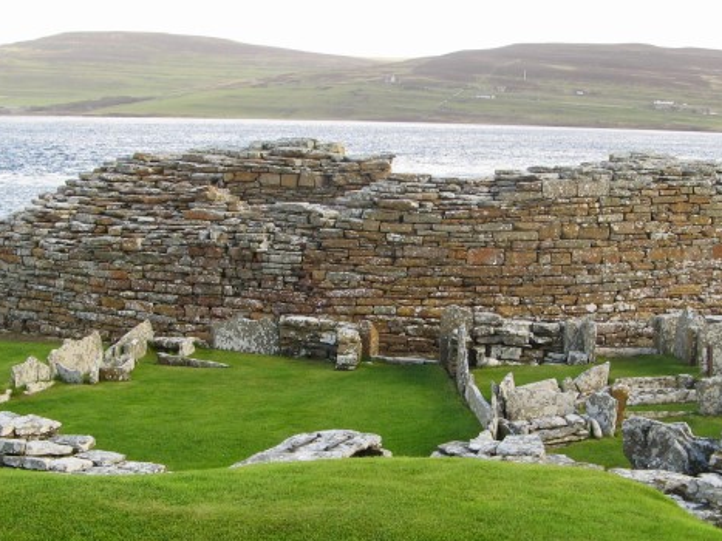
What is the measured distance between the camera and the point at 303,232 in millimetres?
21791

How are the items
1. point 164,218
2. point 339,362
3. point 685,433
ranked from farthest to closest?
point 164,218, point 339,362, point 685,433

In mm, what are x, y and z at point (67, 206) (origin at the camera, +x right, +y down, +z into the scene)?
(-5774, -1250, 23705)

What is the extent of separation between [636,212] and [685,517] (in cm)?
1309

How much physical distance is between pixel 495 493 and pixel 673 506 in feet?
5.27

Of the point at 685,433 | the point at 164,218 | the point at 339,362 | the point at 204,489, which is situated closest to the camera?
the point at 204,489

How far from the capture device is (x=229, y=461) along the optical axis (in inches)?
538

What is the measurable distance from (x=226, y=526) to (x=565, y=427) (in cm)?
623

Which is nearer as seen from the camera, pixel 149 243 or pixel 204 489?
pixel 204 489

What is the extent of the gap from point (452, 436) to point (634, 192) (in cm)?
923

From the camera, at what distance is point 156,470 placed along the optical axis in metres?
12.4

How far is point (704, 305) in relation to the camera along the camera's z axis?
22.5 meters

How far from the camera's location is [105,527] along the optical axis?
9.10 m

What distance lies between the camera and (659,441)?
12543 millimetres

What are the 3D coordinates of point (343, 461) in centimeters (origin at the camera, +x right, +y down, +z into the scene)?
(-16, 177, 1090)

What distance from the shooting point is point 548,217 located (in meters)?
21.6

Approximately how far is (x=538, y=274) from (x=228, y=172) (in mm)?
6765

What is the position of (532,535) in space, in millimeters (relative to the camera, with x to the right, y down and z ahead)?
(1274, 1968, 8646)

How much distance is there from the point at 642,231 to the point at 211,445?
1093cm

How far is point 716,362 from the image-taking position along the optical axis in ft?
57.2

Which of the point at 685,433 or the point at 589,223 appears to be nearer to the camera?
the point at 685,433

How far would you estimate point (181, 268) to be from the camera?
2192 centimetres
